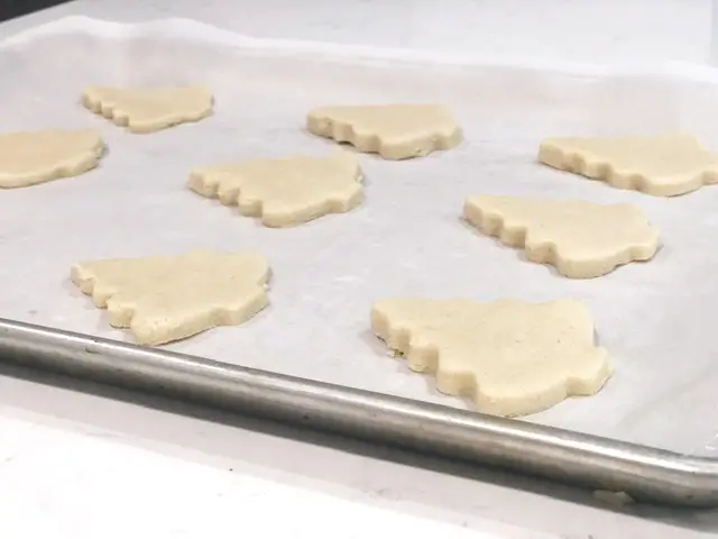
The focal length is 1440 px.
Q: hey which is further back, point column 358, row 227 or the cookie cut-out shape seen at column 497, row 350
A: Point column 358, row 227, by depth.
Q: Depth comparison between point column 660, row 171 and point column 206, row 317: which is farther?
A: Point column 660, row 171 is farther.
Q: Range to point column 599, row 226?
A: 551 millimeters from the camera.
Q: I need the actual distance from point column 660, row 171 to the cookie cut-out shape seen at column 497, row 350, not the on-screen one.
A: Close to 160 millimeters.
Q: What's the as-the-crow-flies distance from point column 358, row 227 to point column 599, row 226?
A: I get 96 millimeters.
